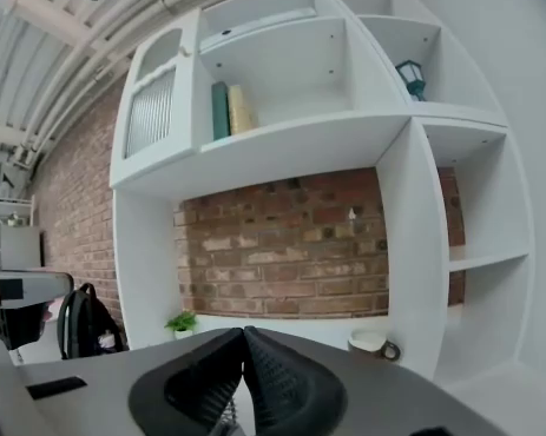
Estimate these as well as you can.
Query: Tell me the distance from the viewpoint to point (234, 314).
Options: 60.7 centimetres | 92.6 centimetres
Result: 60.7 centimetres
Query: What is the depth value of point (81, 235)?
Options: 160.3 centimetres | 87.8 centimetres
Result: 87.8 centimetres
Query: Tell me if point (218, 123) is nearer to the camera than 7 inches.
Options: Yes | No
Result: No
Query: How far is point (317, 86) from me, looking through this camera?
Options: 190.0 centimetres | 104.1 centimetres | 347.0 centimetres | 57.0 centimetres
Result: 57.0 centimetres
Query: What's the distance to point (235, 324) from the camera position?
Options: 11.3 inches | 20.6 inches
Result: 20.6 inches
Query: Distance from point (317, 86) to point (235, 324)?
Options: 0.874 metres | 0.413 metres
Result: 0.874 metres
